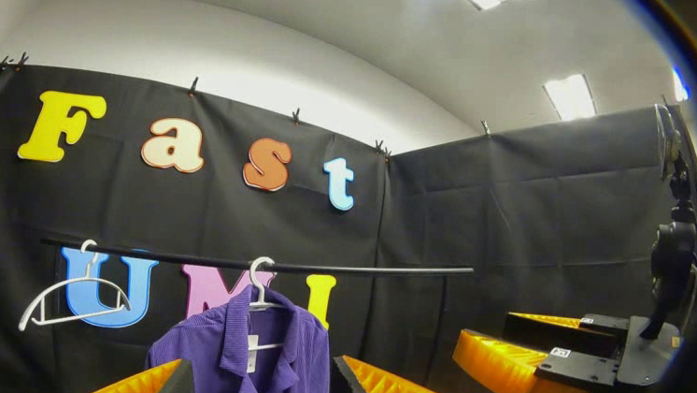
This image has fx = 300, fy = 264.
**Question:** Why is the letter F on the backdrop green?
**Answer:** It isn't green; the F is yellow.

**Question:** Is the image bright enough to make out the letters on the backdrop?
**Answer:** Yes, it's well lit.

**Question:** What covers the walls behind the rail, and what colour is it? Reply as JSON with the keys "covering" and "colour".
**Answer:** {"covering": "fabric-like backdrop", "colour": "black"}

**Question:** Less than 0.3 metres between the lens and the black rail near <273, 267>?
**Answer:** no

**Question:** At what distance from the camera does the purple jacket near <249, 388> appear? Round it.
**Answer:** 0.38 metres

